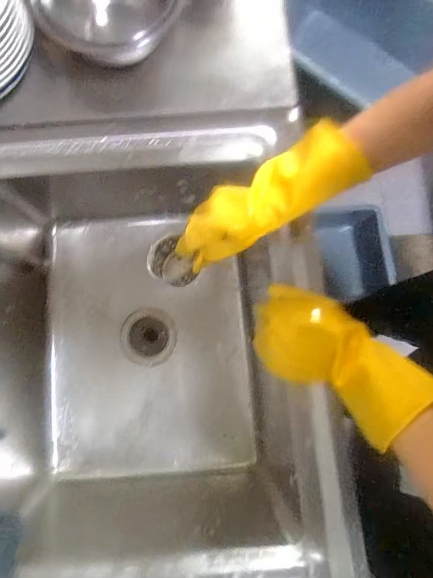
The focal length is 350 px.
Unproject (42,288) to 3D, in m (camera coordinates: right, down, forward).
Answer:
(-0.336, -0.004, 0.630)

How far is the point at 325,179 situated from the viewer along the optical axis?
386 millimetres

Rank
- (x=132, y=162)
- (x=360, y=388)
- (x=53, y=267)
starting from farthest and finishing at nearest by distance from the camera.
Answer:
(x=53, y=267)
(x=132, y=162)
(x=360, y=388)

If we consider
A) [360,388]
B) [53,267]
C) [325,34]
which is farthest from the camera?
[325,34]

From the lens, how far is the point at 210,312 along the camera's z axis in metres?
0.71

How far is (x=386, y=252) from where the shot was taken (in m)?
1.30

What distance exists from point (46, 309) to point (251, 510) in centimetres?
47.6

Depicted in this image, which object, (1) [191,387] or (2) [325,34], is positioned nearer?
(1) [191,387]

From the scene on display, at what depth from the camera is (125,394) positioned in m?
0.68

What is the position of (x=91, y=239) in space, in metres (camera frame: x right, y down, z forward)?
(-0.258, -0.104, 0.673)

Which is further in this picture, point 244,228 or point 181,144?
point 181,144

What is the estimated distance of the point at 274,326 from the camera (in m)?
0.46

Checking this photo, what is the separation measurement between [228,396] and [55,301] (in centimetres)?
37.9

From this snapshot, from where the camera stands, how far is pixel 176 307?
27.80 inches

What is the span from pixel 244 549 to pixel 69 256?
0.54 m

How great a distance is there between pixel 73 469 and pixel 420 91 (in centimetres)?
74.5

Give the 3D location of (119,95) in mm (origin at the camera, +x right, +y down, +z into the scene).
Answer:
(-156, -308, 507)

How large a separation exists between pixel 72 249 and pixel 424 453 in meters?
0.61

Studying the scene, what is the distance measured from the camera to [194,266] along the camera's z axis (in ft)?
1.45

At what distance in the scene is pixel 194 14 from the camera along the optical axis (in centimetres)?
51.9

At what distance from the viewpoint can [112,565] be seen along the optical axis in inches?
17.13

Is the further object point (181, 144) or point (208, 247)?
point (181, 144)

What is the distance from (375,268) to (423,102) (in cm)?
105.0
